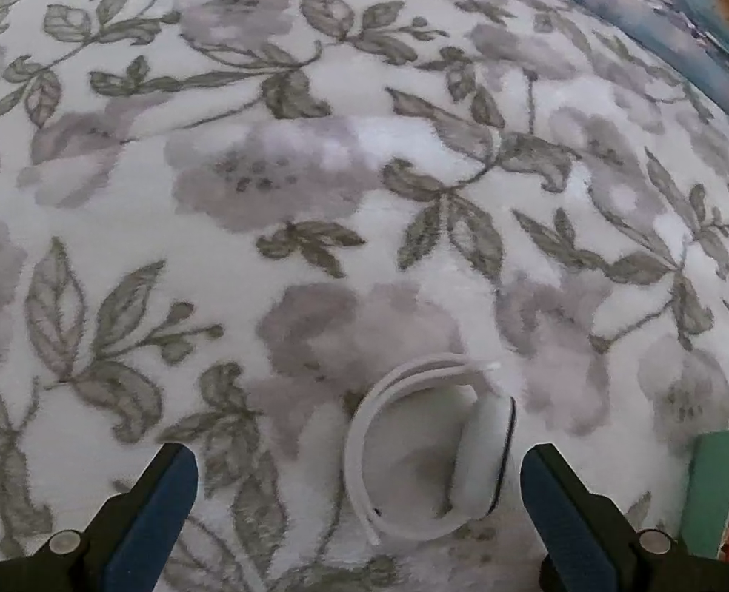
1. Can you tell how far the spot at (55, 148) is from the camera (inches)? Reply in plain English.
The camera sees the spot at (55, 148) at a depth of 6.0 in.
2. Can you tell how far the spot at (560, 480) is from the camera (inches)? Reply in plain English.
The camera sees the spot at (560, 480) at a depth of 3.6 in.
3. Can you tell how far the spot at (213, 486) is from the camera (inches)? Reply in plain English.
The camera sees the spot at (213, 486) at a depth of 5.0 in.
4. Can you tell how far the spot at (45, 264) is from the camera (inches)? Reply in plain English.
The camera sees the spot at (45, 264) at a depth of 5.4 in.
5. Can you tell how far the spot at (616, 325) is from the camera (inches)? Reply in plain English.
The camera sees the spot at (616, 325) at a depth of 6.8 in.
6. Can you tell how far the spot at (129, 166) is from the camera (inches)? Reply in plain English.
The camera sees the spot at (129, 166) at a depth of 6.0 in.
